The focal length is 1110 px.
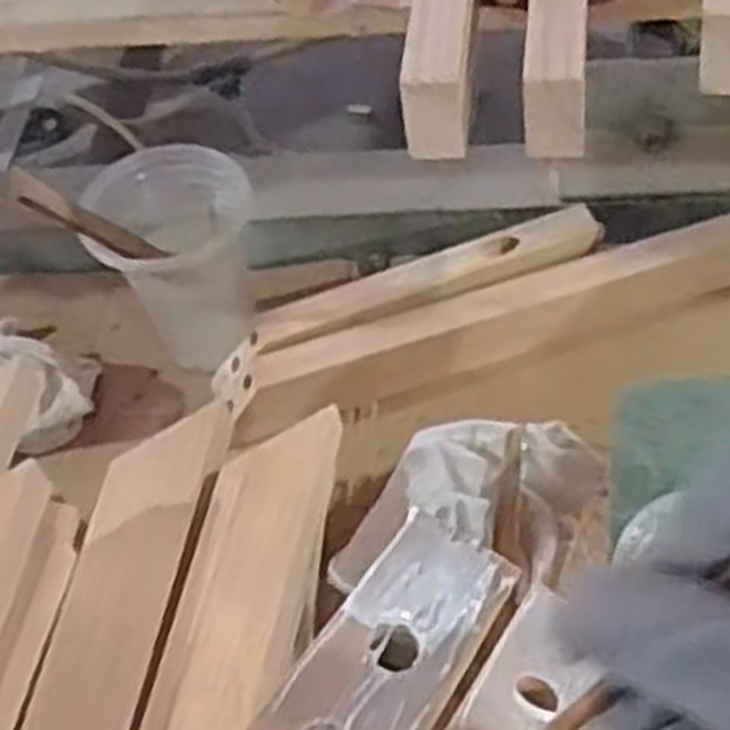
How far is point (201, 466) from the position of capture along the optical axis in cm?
63.7

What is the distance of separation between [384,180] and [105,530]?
15.66 inches

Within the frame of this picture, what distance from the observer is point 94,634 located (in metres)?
0.59

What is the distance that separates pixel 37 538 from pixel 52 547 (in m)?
0.01

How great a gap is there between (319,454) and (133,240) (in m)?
0.25

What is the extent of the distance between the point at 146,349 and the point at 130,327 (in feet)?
0.07

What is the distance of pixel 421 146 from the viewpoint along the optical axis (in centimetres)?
57.5

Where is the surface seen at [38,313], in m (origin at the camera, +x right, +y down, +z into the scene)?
(-0.264, -0.042, 0.933)

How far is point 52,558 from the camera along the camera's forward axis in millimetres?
595

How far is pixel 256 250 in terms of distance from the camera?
90.0 cm

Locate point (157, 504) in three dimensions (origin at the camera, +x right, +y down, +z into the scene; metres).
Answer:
(-0.113, 0.076, 0.621)

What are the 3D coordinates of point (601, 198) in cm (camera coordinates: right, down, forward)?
(18.7, -13.2, 86.7)

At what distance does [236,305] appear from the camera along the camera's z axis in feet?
2.78

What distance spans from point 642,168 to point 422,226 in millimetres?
182

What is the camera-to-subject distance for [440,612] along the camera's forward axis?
25.0cm

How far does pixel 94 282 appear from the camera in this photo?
0.94m

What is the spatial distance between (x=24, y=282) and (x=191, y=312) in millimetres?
218

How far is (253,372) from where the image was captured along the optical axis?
809mm
